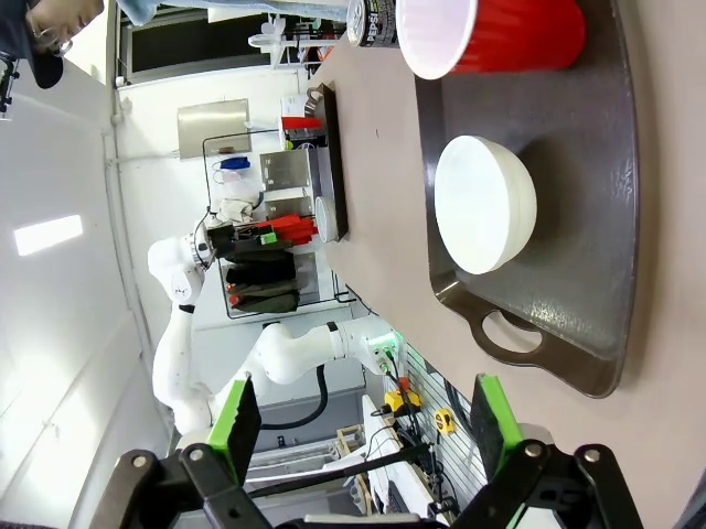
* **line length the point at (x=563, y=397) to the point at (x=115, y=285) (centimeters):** 376.6
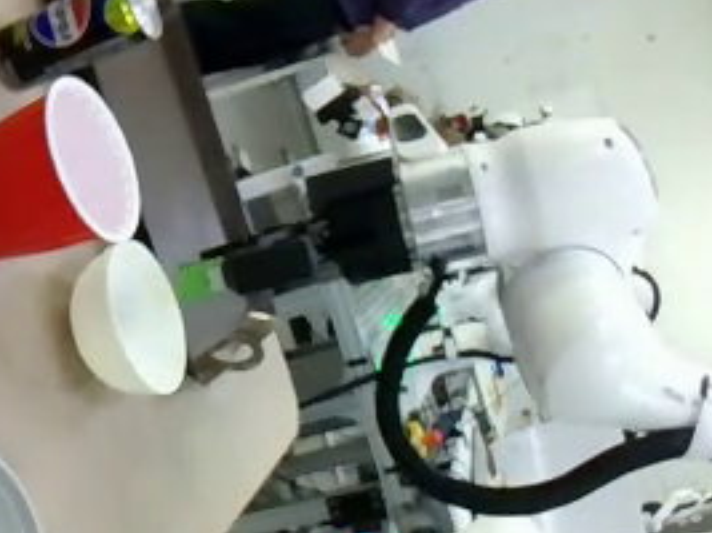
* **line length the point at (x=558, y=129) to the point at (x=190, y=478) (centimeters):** 39.2
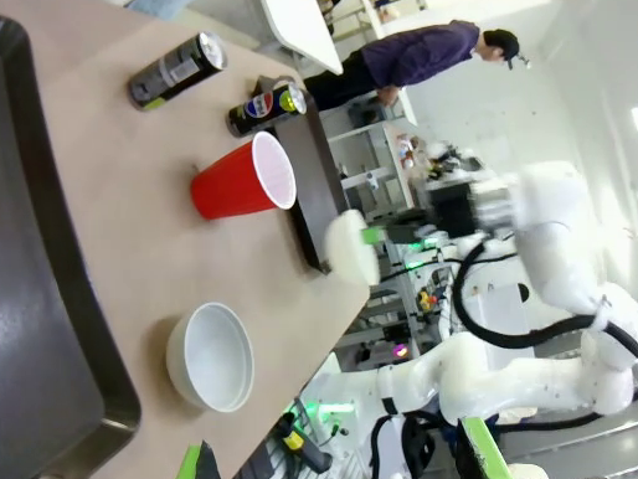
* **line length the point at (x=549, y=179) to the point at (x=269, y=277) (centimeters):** 43.3
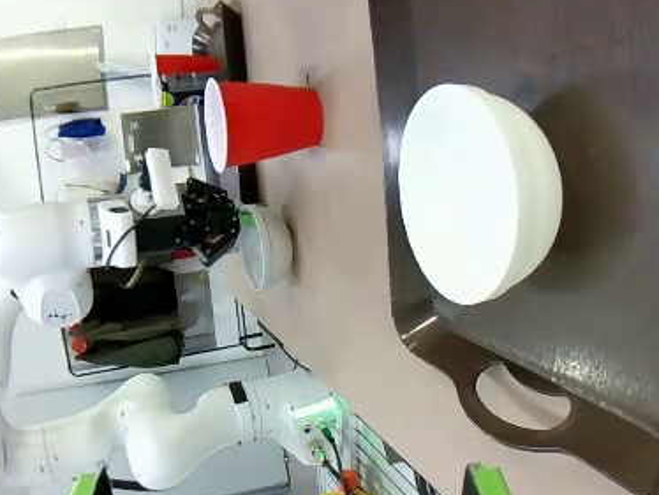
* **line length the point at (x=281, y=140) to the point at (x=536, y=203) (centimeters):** 39.4
